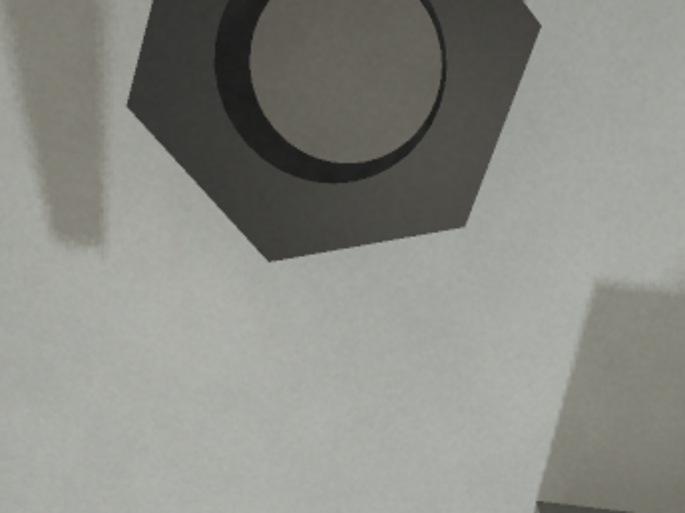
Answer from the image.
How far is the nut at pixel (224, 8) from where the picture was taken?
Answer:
9.3 cm
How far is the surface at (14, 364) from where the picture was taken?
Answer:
12.6 cm
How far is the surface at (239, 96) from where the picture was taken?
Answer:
10.5 cm
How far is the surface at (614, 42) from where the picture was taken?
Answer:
11.0 cm
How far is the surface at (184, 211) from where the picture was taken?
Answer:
11.9 cm
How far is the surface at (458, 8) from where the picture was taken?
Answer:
9.1 cm
